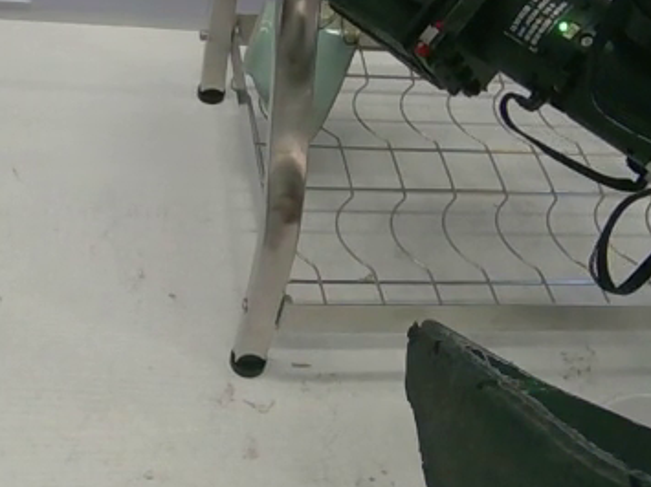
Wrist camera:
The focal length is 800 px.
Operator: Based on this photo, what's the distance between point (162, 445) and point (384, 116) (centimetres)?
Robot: Around 36.0 centimetres, point to point.
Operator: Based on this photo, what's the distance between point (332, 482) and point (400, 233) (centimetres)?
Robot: Around 21.2 centimetres, point to point.
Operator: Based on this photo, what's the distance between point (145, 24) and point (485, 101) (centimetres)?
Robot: Around 32.2 centimetres, point to point.
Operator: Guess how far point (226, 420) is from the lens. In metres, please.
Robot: 0.484 metres, roughly.
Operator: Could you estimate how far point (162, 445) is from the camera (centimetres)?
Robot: Its depth is about 46.2 centimetres.
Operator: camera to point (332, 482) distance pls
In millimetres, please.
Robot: Looks like 473 millimetres.
